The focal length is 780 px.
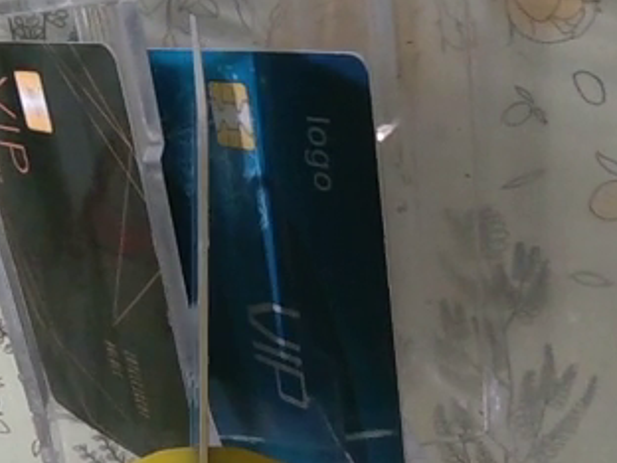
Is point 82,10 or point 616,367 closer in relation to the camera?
point 82,10

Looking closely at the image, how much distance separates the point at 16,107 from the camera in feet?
0.371

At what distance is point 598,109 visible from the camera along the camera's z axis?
0.167 meters

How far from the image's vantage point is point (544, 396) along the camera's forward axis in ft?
0.639

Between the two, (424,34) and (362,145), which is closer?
(362,145)

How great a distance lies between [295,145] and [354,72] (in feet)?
0.044

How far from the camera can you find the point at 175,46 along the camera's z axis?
0.343 feet

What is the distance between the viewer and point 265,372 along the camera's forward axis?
0.127 meters

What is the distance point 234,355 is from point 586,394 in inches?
4.10

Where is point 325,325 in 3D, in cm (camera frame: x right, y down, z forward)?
(0.2, 1.4, 11.9)

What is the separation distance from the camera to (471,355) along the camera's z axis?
0.189 metres

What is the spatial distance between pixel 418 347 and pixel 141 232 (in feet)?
0.291

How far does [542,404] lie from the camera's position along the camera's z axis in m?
0.196

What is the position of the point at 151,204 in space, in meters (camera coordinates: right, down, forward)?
(-0.024, -0.004, 0.116)

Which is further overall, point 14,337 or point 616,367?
point 616,367

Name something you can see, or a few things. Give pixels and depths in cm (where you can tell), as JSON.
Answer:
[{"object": "clear box", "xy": [544, 210]}, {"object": "dark card", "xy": [72, 250], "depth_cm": 12.6}, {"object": "blue card", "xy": [297, 268], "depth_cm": 11.7}]

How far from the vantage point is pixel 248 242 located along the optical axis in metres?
0.117

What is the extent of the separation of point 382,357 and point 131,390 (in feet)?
0.159
